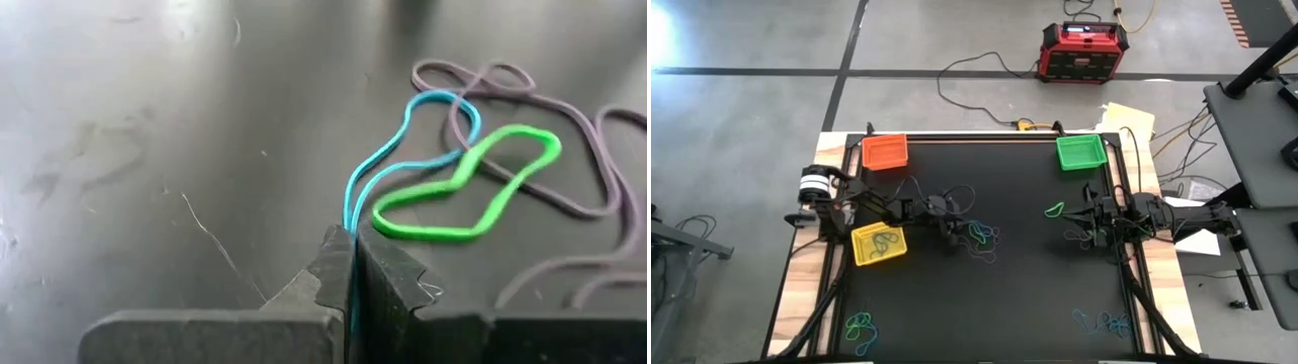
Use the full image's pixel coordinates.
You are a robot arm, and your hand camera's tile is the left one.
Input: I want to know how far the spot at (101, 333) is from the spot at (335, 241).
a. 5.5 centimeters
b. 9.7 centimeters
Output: a.
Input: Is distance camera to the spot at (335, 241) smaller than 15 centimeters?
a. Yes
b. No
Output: a.
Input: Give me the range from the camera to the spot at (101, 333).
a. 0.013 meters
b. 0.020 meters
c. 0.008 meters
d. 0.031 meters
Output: d.
